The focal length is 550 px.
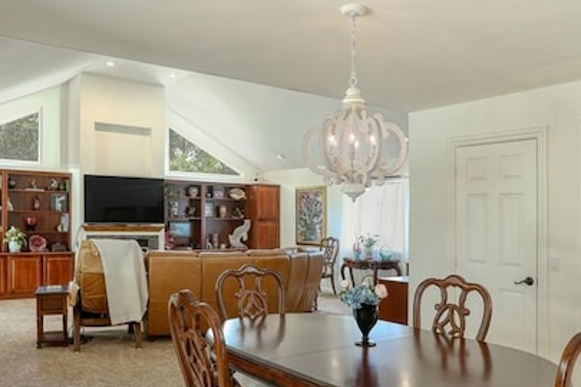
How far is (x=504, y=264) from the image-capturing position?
428cm

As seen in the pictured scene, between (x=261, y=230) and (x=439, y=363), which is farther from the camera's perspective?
(x=261, y=230)

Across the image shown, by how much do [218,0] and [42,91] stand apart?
26.1ft

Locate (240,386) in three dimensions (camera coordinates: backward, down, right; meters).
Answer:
(-2.91, 1.06, -0.28)

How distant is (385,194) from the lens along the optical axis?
9101 mm

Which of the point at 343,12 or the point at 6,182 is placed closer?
the point at 343,12

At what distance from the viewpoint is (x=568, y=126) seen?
3.92 metres

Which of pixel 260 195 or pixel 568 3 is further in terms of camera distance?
pixel 260 195

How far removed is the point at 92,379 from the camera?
428 cm

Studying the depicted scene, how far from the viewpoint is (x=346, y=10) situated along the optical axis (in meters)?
2.64

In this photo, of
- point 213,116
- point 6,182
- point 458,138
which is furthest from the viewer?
point 213,116

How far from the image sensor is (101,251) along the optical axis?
5350mm

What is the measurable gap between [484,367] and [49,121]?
905 cm

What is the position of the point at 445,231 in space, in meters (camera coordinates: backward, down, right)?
(-4.71, 0.33, 1.33)

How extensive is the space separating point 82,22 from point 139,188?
6792 millimetres

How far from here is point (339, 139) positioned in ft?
9.60

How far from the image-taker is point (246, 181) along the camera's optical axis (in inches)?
457

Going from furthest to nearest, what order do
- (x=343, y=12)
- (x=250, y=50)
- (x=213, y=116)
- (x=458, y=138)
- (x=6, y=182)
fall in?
(x=213, y=116) → (x=6, y=182) → (x=458, y=138) → (x=250, y=50) → (x=343, y=12)

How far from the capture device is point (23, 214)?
9.05m

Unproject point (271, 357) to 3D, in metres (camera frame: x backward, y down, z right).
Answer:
(-2.26, 0.70, -0.08)

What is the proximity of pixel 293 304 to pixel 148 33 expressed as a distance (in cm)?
419

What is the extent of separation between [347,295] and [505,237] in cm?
228

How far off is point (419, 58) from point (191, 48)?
54.7 inches
